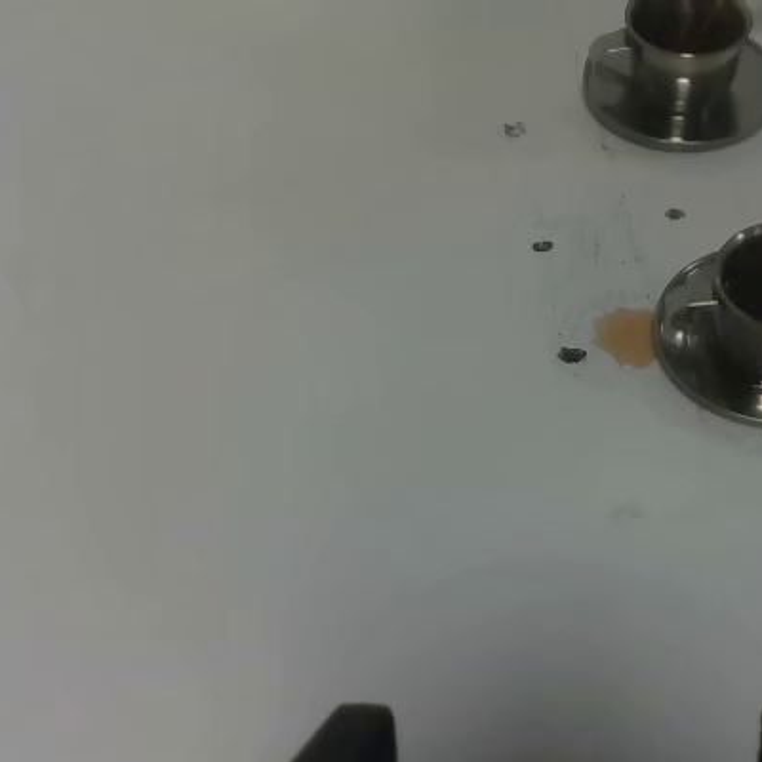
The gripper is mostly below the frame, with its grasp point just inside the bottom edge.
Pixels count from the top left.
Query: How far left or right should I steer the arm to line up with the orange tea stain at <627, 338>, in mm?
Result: right: 28mm
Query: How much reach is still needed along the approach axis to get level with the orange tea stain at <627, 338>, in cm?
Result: around 34cm
